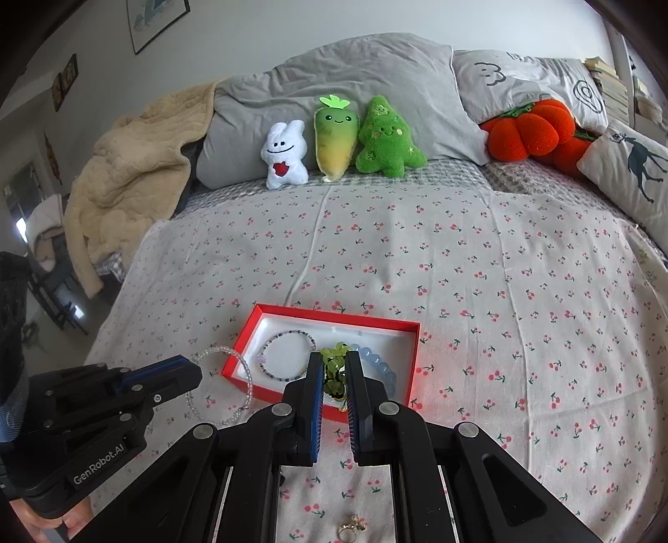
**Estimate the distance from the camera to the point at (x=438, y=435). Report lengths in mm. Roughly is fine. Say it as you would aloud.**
Sixty-eight millimetres.

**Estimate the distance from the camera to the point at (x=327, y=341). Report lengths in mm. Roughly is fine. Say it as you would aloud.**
Two hundred fifty-four millimetres.

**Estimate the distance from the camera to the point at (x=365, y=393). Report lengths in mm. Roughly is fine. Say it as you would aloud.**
Eighty-seven millimetres.

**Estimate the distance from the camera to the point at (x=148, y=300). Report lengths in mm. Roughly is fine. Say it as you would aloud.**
Four hundred forty-six millimetres.

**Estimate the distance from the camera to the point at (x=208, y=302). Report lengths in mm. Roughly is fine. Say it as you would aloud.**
Three hundred seventy-seven millimetres.

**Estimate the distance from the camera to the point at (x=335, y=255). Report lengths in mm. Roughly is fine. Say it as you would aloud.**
Three hundred eighty-six millimetres.

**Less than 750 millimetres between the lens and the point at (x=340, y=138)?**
Yep.

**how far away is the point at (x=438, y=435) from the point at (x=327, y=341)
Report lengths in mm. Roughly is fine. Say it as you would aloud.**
One hundred ninety-one millimetres.

